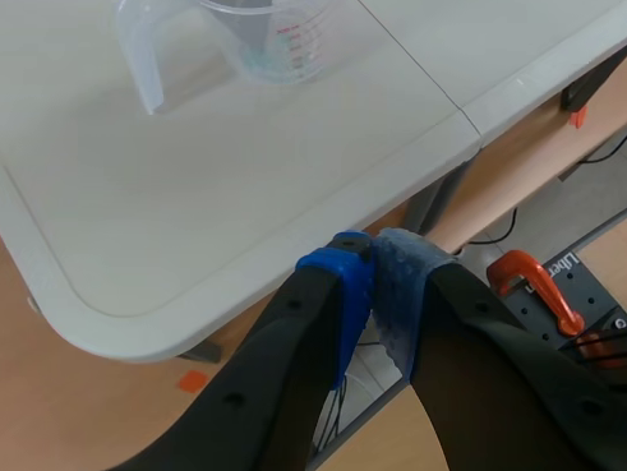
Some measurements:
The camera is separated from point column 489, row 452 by 7.9 centimeters.
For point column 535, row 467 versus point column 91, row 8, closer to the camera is point column 535, row 467.
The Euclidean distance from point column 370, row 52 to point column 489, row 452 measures 30.1 centimeters.
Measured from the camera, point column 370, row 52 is 33.5 centimeters away.
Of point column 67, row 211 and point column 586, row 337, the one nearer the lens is point column 67, row 211.
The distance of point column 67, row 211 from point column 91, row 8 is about 15.4 centimeters.
